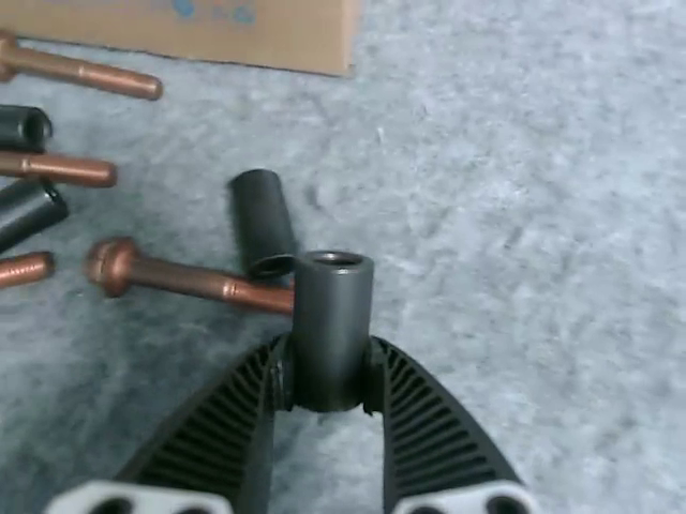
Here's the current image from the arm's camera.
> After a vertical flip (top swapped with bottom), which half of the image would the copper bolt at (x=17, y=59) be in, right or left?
Left
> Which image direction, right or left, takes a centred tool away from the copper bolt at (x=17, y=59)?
Right
